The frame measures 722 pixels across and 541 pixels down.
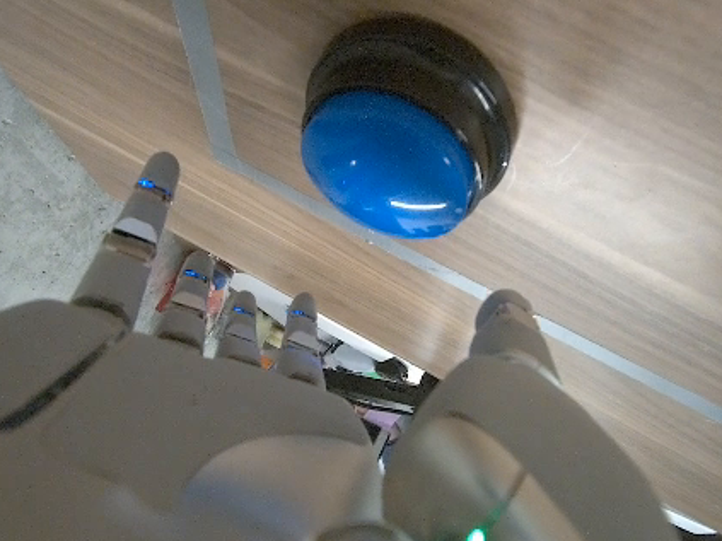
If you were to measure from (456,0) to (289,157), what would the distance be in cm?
12.8

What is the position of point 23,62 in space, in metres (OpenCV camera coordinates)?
(-0.265, -0.151, 0.266)

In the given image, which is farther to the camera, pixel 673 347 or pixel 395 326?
pixel 395 326

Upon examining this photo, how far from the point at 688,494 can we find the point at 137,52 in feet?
2.03

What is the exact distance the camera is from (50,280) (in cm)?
45.9

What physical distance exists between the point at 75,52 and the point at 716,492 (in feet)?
2.07

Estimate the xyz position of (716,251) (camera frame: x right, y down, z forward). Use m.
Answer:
(0.136, -0.007, 0.165)

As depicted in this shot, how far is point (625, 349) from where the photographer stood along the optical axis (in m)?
0.25

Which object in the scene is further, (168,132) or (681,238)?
(168,132)

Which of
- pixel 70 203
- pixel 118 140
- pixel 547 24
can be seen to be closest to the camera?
pixel 547 24

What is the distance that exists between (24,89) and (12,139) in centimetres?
5.5

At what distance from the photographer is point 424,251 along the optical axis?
25.3 centimetres

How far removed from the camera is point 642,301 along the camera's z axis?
0.20 metres

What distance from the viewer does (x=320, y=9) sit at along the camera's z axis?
142 mm

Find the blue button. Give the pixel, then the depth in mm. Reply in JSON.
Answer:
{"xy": [395, 157], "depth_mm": 138}

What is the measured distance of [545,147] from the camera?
155 mm

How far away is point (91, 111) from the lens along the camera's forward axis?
290 mm

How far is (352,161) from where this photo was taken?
14.5 centimetres
